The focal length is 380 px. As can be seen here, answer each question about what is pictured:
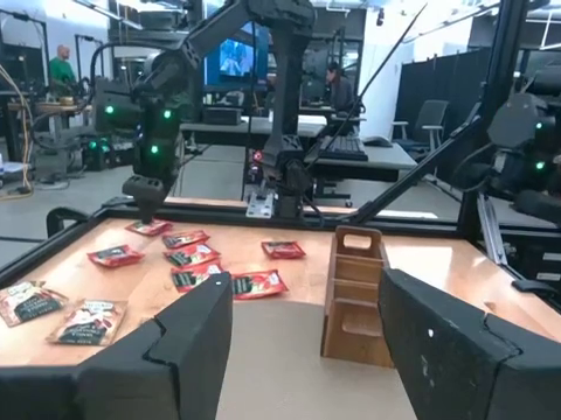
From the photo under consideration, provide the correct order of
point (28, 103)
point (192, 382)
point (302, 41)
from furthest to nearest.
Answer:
1. point (28, 103)
2. point (302, 41)
3. point (192, 382)

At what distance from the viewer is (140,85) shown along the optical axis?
55.0 cm

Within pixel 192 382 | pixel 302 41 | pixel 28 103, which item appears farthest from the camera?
pixel 28 103

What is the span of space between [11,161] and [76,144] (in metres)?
0.742

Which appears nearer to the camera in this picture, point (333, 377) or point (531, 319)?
point (333, 377)

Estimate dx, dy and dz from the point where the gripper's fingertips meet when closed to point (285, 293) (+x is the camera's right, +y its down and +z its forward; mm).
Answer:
(0, 94, 405)

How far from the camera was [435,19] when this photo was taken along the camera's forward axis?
3883mm

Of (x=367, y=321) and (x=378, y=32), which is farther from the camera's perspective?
(x=378, y=32)

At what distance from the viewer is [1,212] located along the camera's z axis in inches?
124.17

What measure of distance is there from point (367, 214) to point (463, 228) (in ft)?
0.625

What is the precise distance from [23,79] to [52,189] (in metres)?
1.196

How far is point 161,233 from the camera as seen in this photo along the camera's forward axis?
687 millimetres

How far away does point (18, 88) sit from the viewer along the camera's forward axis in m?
3.635

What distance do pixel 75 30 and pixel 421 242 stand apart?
5222mm

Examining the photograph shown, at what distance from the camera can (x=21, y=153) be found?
12.993 ft

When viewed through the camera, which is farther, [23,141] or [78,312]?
[23,141]

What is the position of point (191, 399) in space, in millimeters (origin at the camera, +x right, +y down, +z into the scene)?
(-16, 34, 67)

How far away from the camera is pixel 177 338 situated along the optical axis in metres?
0.066

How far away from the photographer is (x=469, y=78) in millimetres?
3439

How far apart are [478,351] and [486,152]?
75.4cm

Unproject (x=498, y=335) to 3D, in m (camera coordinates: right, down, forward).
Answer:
(0.038, 0.022, 0.066)

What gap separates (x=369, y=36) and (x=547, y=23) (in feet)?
5.993

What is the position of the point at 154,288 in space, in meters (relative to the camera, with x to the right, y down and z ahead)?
(-0.169, 0.106, 0.502)

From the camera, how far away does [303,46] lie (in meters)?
0.673

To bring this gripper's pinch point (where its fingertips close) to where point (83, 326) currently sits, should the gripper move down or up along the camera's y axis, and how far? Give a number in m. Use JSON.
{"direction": "down", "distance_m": 0.107}

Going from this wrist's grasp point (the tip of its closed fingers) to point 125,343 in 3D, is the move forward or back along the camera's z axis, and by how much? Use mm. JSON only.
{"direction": "back", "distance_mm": 46}

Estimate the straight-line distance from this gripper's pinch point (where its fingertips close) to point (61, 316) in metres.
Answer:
0.417
